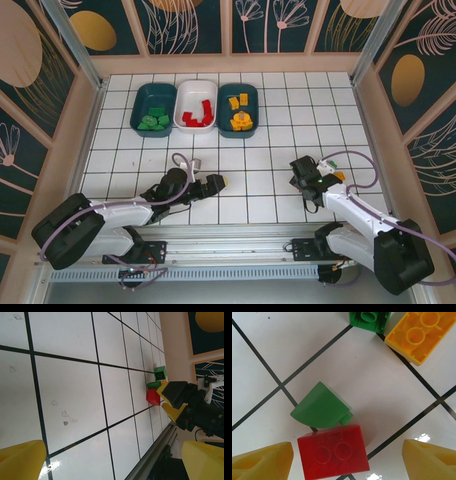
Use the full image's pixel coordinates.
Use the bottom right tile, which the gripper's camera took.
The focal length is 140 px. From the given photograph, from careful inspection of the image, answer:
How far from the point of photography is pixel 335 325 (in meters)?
0.127

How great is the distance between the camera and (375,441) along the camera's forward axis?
118mm

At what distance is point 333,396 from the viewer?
9.4 cm

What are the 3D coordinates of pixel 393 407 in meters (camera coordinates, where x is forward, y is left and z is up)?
(0.118, -0.042, -0.008)

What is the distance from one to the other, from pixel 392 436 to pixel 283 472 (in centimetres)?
8.6

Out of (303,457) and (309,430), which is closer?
(303,457)

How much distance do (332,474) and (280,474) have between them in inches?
1.41

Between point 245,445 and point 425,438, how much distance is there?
0.540ft

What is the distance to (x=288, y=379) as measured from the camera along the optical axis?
0.428 ft

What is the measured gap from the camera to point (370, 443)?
0.119 m

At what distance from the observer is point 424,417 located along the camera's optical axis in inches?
4.51

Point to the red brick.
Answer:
[333,451]

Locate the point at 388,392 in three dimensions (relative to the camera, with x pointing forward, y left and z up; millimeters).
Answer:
(119, -38, 4)

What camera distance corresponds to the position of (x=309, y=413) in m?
0.096

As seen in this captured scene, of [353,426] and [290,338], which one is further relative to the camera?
[290,338]

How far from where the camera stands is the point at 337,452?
0.098 m

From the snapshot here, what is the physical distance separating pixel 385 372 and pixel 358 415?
0.044 m

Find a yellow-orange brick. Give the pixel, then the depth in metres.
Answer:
(419, 334), 0.098 metres

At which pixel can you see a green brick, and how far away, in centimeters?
[370, 320], 11.2 centimeters

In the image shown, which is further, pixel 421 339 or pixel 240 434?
pixel 240 434
